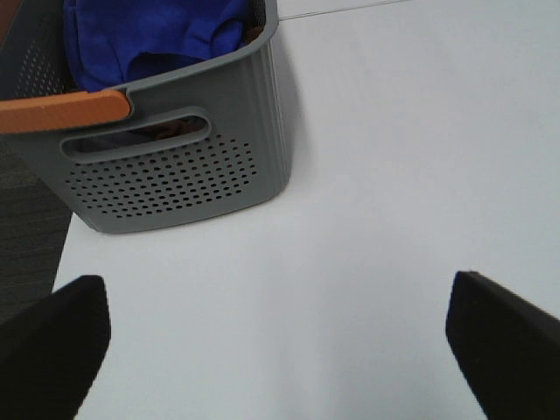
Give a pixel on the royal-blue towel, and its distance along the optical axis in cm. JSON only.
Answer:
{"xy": [150, 35], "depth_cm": 56.2}

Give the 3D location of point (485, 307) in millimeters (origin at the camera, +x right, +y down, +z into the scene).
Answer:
(49, 28, 103)

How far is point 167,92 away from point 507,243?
0.330 meters

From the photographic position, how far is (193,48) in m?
0.564

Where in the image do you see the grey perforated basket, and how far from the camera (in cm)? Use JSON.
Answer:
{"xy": [175, 174], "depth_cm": 39.6}

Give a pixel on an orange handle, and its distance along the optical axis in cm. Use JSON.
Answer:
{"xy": [61, 112], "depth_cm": 31.3}

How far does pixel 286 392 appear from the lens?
1.154ft

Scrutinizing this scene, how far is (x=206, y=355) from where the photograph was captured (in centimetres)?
38.0

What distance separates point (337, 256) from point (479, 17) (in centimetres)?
44.5

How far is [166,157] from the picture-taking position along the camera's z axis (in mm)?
375

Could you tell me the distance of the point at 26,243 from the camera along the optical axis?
1415mm

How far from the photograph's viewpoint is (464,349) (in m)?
0.113

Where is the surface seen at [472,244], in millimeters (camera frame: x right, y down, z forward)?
(182, 50, 408)

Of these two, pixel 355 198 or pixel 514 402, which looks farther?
pixel 355 198

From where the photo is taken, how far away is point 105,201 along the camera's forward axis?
16.36 inches

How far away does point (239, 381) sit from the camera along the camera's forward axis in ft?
1.189

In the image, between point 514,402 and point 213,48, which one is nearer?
point 514,402

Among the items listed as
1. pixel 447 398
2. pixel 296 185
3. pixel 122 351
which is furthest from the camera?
pixel 296 185

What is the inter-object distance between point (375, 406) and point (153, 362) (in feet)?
0.628

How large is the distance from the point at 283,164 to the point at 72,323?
14.09 inches
